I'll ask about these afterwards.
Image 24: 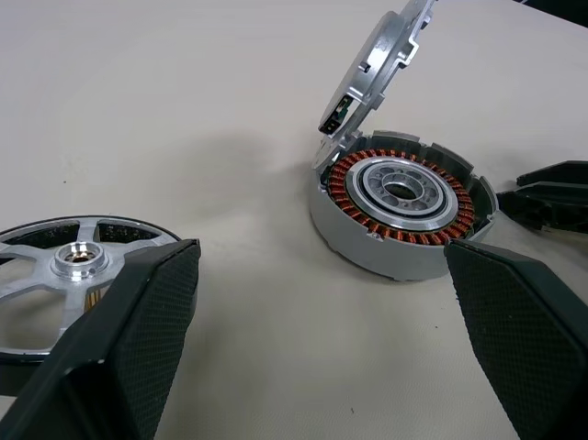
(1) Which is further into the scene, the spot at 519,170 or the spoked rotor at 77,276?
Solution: The spot at 519,170 is more distant.
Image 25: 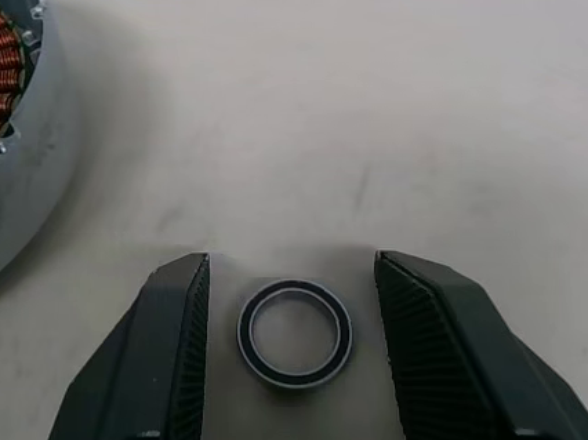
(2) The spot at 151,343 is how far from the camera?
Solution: 6.7 centimeters, roughly.
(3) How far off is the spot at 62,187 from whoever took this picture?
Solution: Somewhere near 10.7 centimeters.
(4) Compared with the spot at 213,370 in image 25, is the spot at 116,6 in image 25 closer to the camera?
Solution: nope
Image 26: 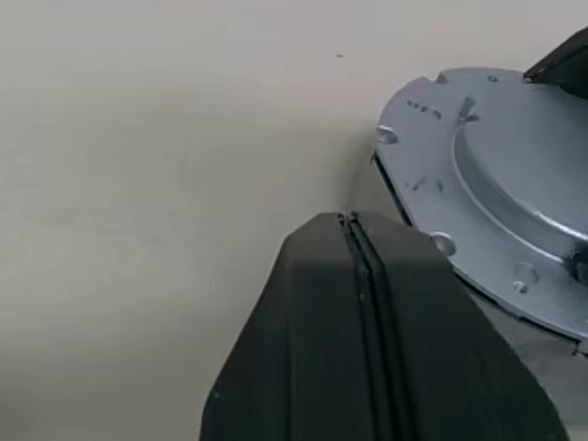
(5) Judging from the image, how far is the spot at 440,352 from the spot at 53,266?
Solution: Around 12.3 centimeters, point to point.
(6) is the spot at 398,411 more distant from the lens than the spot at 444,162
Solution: nope
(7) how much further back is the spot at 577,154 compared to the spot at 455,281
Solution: Close to 10.5 centimeters.
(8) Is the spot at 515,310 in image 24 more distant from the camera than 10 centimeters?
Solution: nope
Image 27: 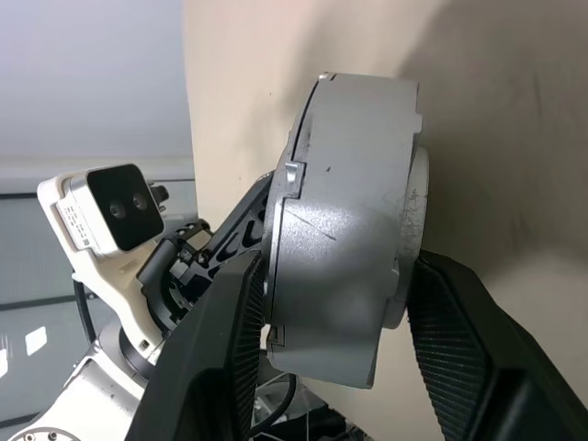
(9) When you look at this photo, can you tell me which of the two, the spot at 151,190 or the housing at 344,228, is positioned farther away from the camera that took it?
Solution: The spot at 151,190 is further away.
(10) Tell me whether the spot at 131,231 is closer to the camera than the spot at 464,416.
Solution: nope
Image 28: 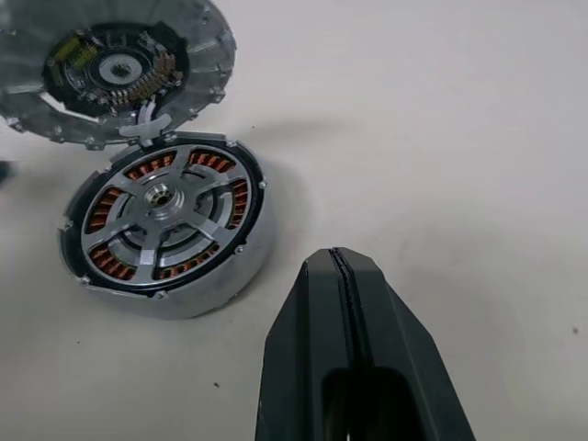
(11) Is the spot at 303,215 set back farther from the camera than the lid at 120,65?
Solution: yep
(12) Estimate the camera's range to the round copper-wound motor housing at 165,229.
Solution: About 16.1 centimeters.
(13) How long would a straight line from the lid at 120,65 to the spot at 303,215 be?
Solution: Roughly 10.6 centimeters in a straight line.
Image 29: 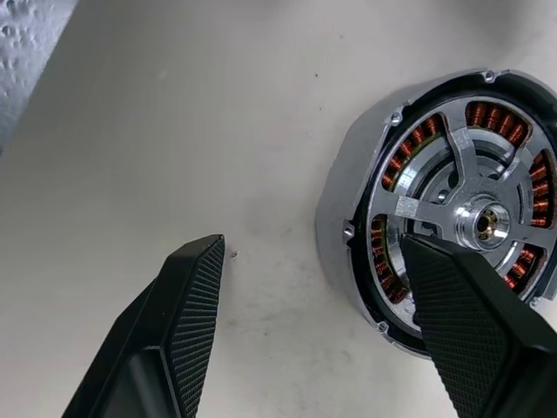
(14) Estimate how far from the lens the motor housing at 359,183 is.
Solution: Roughly 10.0 centimeters from the viewpoint.
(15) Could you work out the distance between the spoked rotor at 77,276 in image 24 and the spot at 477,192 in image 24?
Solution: That's roughly 19.2 centimeters.
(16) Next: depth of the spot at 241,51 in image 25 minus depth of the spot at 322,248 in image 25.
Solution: Estimated 2.8 centimeters.
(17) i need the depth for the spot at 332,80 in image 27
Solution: Approximately 9.8 centimeters.
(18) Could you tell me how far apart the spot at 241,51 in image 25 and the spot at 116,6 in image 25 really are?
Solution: They're about 3.9 centimeters apart.
